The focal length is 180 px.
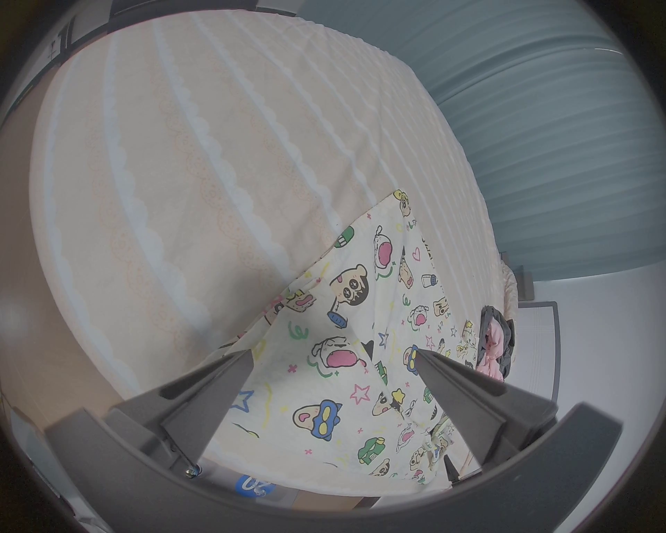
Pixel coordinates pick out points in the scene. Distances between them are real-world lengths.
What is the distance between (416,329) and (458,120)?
1.475 meters

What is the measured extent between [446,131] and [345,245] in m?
0.905

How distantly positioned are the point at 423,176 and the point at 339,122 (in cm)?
22.9

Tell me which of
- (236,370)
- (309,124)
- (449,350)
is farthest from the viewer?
(449,350)

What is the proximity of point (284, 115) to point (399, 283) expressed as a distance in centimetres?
25.7

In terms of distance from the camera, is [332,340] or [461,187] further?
[461,187]

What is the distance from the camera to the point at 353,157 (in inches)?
8.65

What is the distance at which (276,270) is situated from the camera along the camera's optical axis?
146 mm

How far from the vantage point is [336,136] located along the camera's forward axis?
0.209m

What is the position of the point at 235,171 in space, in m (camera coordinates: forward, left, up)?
(0.133, 0.083, 0.082)

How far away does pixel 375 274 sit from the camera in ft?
0.679

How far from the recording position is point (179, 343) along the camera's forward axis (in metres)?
0.095

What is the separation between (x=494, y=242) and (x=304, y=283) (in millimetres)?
1245

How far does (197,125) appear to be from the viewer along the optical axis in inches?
4.42

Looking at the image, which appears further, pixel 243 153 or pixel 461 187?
pixel 461 187

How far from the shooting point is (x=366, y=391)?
0.165m

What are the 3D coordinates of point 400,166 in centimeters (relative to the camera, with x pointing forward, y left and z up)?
(29.2, -12.6, 18.2)

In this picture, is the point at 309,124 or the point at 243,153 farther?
the point at 309,124

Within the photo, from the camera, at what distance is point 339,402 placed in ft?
0.498

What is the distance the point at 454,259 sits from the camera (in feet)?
1.266

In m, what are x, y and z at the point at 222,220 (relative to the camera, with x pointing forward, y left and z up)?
(0.125, 0.085, 0.035)

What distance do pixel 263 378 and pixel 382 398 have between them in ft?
0.462

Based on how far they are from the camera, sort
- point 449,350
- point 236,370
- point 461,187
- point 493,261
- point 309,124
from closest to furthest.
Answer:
1. point 236,370
2. point 309,124
3. point 449,350
4. point 461,187
5. point 493,261
